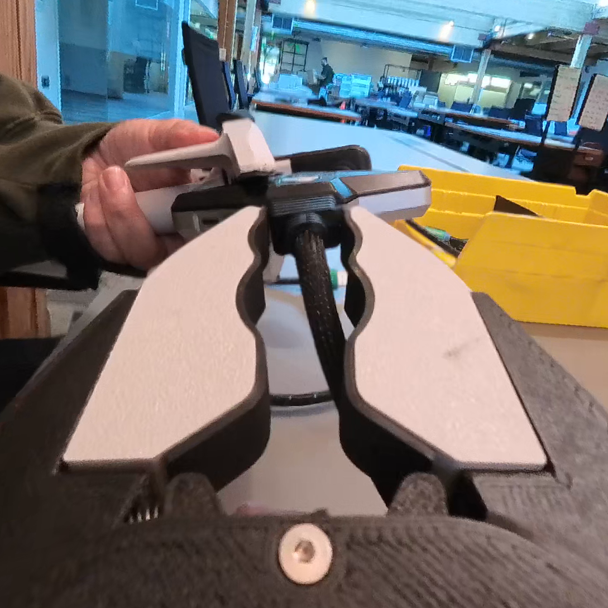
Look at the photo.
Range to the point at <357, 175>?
The camera sees the point at <357, 175> at a depth of 16.2 centimetres.
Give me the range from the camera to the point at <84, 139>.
The distance between the camera and the point at <84, 139> comes out to 25.5 centimetres.
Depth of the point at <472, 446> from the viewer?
From the viewpoint of this photo, the point at <472, 446> is 6.9 centimetres away.
